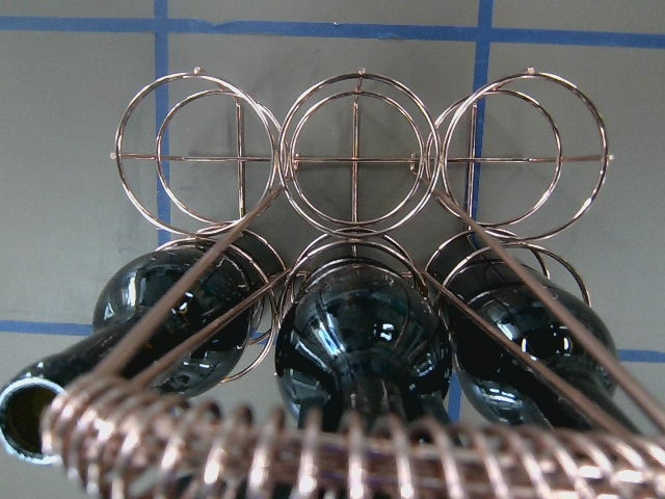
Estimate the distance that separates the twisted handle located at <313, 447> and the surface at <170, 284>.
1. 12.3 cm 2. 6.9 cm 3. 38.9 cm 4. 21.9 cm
1
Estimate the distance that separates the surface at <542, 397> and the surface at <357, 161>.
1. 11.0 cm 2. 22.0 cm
2
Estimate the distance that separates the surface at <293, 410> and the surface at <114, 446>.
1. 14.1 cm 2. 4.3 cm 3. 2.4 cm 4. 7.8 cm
4
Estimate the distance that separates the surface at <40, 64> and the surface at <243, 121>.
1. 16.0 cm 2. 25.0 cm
1
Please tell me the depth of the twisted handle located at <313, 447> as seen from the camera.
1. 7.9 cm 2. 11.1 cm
2
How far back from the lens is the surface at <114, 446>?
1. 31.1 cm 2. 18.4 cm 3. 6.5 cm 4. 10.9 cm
4
